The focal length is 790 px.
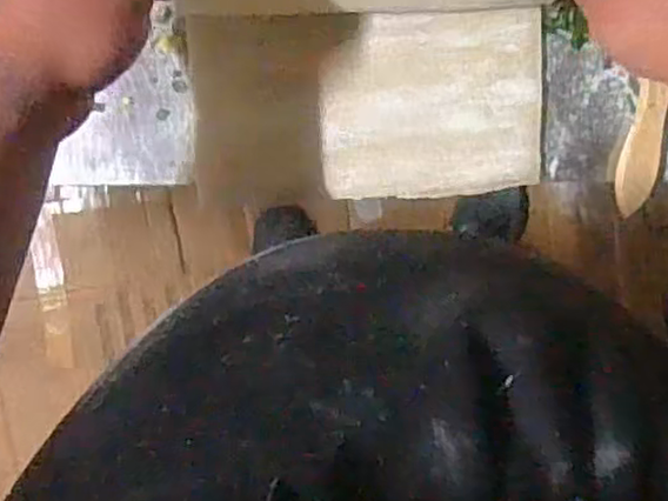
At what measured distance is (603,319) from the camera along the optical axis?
1.172ft

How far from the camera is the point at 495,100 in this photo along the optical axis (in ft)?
1.692

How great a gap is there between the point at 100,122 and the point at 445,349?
0.282m

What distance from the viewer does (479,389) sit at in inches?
14.39

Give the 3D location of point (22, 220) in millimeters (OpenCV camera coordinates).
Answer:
(-137, -13, 356)

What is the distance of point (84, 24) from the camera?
357 millimetres

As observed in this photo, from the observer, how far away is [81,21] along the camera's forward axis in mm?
357

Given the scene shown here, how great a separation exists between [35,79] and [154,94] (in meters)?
0.176

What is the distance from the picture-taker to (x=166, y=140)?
52.6 cm

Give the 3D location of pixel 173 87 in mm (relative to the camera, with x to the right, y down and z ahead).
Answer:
(-104, -106, 518)

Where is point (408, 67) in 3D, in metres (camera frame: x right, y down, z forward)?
(0.049, -0.119, 0.513)

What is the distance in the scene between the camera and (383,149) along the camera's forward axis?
51.7 centimetres

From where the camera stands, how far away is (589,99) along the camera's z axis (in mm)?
525

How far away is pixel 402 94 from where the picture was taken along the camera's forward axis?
1.687 ft
